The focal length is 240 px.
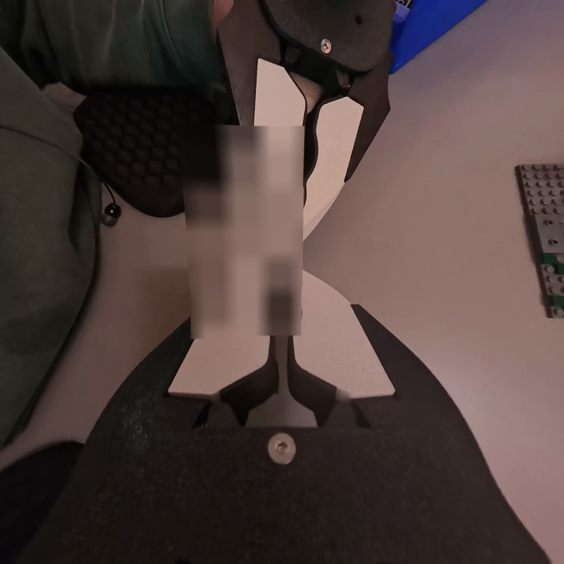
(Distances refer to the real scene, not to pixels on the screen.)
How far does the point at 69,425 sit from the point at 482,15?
54.2 centimetres

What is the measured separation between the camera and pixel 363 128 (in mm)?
135

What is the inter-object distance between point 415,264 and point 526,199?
0.104 m

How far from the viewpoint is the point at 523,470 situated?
0.152 meters

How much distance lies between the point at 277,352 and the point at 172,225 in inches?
5.94

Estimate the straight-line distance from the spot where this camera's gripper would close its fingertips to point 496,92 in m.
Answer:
0.274

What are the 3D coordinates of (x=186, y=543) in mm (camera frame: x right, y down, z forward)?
(-15, 42, 38)

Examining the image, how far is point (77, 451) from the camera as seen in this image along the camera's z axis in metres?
0.172

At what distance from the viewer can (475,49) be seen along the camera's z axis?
23.5cm

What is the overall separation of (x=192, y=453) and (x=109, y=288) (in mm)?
214

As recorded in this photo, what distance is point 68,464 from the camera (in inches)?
6.52

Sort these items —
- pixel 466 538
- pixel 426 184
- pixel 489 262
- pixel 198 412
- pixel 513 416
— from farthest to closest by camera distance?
pixel 426 184 → pixel 489 262 → pixel 513 416 → pixel 198 412 → pixel 466 538

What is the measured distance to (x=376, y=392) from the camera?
64 mm

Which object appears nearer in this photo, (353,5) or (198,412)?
(198,412)

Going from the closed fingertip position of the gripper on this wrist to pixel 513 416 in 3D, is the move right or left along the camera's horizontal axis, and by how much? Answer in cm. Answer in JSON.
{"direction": "right", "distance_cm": 15.6}

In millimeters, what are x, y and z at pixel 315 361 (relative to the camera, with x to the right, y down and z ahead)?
(10, 24, 73)

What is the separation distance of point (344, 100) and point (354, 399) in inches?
5.70

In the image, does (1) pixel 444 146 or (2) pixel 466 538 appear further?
(1) pixel 444 146

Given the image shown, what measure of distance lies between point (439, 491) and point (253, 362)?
4.9 cm

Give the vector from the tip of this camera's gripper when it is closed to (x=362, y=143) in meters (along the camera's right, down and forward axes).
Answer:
(0.046, -0.071, -0.007)

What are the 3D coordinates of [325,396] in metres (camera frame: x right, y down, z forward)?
(0.012, 0.032, 0.067)

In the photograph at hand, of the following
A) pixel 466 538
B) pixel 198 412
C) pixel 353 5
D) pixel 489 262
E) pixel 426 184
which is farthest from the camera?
pixel 426 184

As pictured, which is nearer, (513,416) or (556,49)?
(513,416)

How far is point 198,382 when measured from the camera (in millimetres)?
67

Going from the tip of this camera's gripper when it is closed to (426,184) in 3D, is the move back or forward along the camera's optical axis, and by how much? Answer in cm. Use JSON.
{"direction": "forward", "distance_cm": 6.2}

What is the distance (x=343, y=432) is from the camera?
52 mm

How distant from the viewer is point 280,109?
0.384ft
